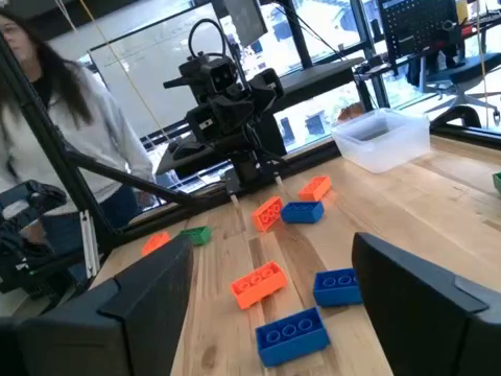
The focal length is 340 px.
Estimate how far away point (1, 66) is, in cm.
65.0
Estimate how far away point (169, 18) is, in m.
3.334
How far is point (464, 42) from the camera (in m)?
2.584
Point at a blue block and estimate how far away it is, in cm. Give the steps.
Position in the image: (292, 337)
Endpoints: (258, 349), (324, 326)
Size in pixels = sqrt((324 - 258)**2 + (349 - 326)**2) = 70 px
Real size ~ 6.4 cm
Depth = focal length * real size / size in pixels = 340 * 6.4 / 70 = 31.1 cm
